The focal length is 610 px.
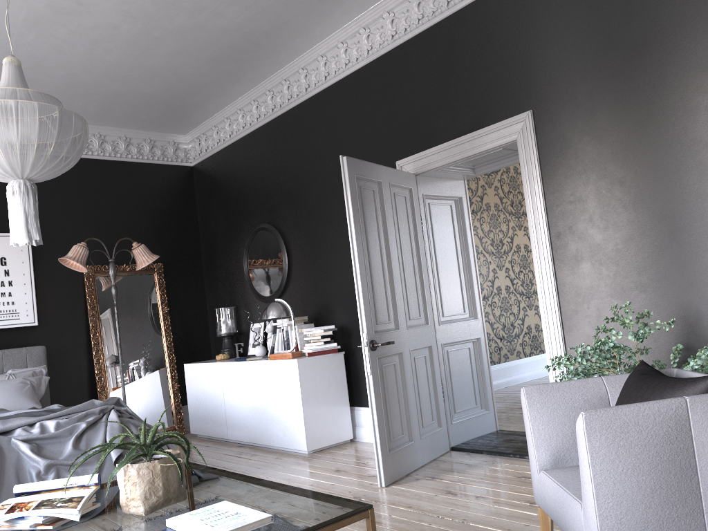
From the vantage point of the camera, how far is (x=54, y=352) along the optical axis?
7022 mm

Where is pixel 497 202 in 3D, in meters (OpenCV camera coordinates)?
(2.10, -1.10, 8.96)

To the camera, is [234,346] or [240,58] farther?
[234,346]

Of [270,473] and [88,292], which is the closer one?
[270,473]

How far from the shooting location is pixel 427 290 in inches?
204

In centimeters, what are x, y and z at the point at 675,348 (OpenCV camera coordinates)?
(178, 39, 340)

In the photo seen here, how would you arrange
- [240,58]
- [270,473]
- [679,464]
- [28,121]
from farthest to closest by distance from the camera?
[240,58] → [270,473] → [28,121] → [679,464]

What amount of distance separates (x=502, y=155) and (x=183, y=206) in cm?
474

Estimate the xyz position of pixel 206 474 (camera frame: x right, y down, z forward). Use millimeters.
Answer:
(-681, 908, 2828)

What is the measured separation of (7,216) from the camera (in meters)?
6.88

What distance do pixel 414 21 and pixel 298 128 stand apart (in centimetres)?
188

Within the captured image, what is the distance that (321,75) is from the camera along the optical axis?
6.11 m

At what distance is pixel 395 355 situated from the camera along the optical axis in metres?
4.65

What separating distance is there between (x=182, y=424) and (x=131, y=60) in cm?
431

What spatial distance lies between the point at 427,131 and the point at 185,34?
237 centimetres

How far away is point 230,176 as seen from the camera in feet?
25.2

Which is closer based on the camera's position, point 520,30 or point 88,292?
point 520,30

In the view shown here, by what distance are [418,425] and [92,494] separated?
2863 mm

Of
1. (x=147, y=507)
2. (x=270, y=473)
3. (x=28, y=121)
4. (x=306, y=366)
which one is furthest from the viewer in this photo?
(x=306, y=366)

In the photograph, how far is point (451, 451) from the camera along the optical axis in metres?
5.13

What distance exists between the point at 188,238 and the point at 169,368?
176 centimetres

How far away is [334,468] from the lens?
5.01 m

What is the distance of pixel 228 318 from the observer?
7.47 m
